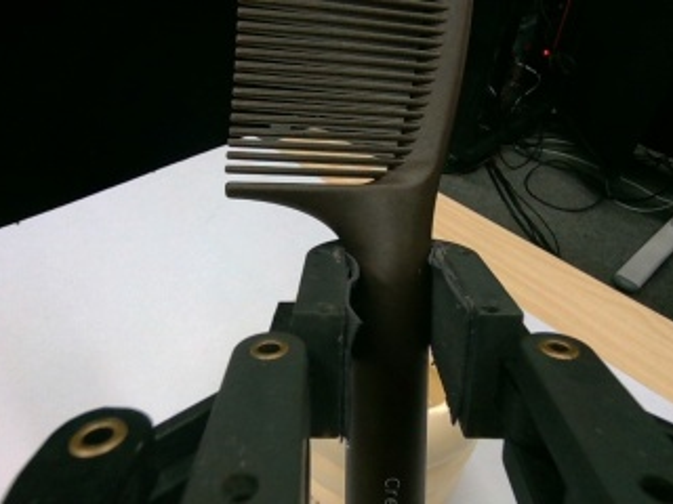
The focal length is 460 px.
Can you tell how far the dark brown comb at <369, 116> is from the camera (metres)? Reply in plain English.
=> In this image, the depth of the dark brown comb at <369, 116> is roughly 0.081 m.
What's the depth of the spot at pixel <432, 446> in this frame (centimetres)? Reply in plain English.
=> The spot at pixel <432, 446> is at a depth of 17.5 cm.
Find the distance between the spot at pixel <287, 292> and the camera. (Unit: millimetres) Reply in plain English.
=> The range from the camera to the spot at pixel <287, 292> is 345 mm.
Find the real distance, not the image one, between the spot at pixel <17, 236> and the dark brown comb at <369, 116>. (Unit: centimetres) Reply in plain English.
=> The spot at pixel <17, 236> and the dark brown comb at <369, 116> are 41.2 cm apart.
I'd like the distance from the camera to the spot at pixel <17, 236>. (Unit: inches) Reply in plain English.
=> Relative to the camera, the spot at pixel <17, 236> sits at a depth of 15.3 in.
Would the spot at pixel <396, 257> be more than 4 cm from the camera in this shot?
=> yep
